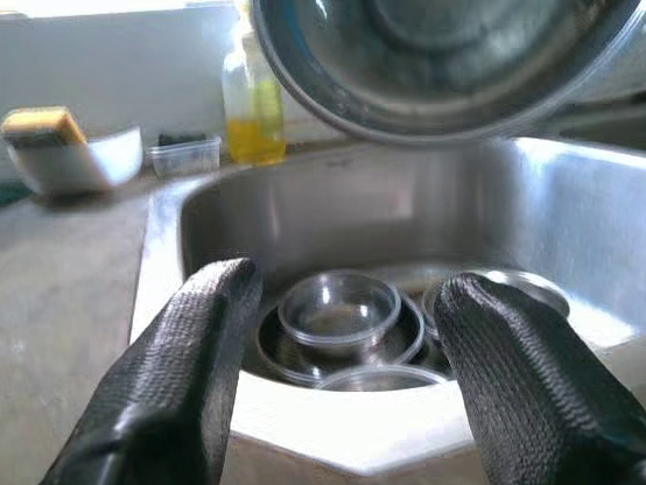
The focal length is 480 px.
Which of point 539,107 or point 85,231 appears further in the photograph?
point 85,231

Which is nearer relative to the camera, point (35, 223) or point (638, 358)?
point (638, 358)

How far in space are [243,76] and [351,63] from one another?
38.9 centimetres

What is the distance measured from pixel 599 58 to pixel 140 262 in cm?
28.7

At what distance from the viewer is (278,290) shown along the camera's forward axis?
2.015 ft

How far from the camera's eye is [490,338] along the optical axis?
81 millimetres

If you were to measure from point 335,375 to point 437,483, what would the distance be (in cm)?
31.6

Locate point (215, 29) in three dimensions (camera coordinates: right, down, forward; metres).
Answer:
(-0.137, -0.268, 0.591)

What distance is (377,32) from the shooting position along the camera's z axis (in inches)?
8.44

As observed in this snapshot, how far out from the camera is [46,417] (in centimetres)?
18.4

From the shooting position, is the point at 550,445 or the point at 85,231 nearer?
the point at 550,445

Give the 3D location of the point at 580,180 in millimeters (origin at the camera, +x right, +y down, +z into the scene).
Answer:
(288, -70, 534)

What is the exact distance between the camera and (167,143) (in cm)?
60.2

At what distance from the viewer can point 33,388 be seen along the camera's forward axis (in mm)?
202

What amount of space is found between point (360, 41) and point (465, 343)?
0.165 m

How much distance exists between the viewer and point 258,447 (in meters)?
0.160

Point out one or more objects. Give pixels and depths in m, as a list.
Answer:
- soap bottle (253,100): 0.568 m

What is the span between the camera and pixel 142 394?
6.0cm
